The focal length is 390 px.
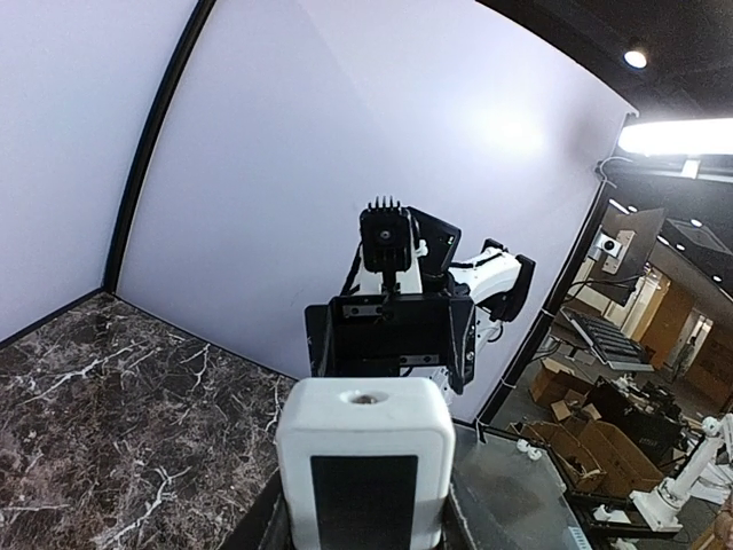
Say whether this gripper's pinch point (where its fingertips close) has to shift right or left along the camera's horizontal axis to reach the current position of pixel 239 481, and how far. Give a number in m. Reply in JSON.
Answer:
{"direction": "left", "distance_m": 0.176}

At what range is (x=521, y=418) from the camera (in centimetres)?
290.5

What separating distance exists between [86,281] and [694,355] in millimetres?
4969

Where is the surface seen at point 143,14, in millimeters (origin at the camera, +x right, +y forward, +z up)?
(-399, 546, 490)

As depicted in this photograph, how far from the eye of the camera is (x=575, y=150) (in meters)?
0.771

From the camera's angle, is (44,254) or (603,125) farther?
(603,125)

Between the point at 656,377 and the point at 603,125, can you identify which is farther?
the point at 656,377

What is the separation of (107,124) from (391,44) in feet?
1.970

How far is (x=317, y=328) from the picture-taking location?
28.0 centimetres

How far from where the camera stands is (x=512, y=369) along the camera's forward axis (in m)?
0.899

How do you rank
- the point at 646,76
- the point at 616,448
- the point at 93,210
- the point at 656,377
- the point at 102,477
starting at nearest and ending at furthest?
the point at 102,477
the point at 93,210
the point at 616,448
the point at 646,76
the point at 656,377

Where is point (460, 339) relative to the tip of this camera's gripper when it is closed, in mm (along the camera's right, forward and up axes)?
(67, 162, 12)

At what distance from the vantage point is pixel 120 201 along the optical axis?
79.4cm

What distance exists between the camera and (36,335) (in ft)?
1.792

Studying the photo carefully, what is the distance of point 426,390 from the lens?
0.082m

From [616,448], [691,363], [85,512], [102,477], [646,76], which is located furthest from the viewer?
[691,363]

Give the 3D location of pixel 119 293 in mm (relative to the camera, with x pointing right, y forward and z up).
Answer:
(-608, 883, -45)

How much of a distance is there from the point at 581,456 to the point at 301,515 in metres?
2.434

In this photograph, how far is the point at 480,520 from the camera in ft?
0.208

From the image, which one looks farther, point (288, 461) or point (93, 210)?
point (93, 210)

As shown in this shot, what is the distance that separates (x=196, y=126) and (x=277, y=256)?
348 mm

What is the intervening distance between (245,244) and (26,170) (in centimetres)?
49.1

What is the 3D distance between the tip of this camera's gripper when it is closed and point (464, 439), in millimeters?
894

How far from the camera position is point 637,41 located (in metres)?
1.823

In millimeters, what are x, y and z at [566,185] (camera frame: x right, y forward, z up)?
(477, 792, 208)

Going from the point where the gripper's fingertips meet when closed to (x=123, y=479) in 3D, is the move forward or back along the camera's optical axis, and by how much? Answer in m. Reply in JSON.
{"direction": "forward", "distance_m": 0.318}

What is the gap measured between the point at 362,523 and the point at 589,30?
10.226 ft
